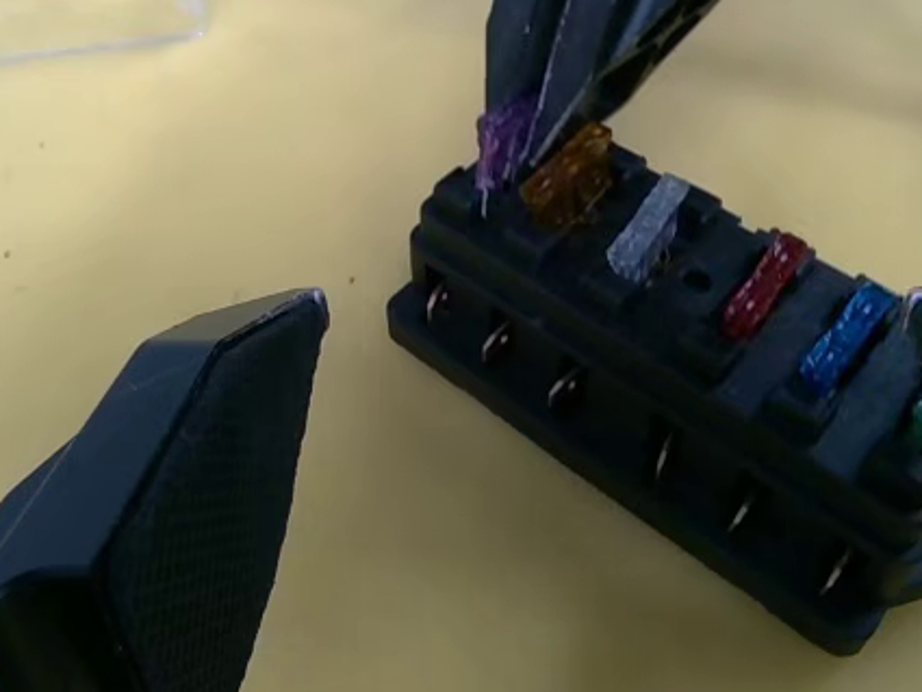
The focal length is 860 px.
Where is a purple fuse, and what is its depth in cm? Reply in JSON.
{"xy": [504, 131], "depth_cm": 13.7}
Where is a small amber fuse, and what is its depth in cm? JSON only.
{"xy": [571, 181], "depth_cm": 13.6}
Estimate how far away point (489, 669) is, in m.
0.123
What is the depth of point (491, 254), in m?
0.136
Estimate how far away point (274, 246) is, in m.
0.173
